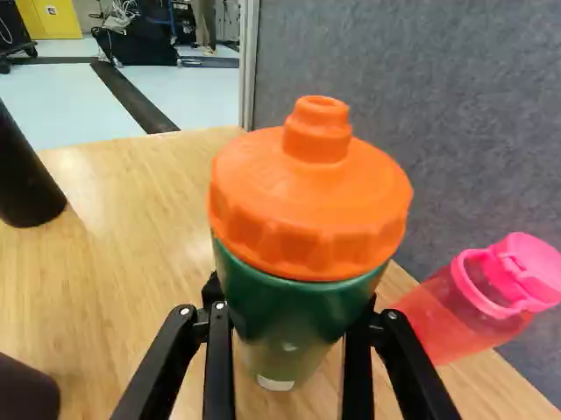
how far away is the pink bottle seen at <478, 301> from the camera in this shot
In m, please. 0.125 meters
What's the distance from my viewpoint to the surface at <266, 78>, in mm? 458 millimeters
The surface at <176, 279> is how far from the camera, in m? 0.257 meters
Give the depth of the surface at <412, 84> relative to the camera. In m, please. 0.257 meters
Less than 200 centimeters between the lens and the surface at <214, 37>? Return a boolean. False
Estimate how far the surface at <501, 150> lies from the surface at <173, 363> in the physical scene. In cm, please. 33.6 centimeters
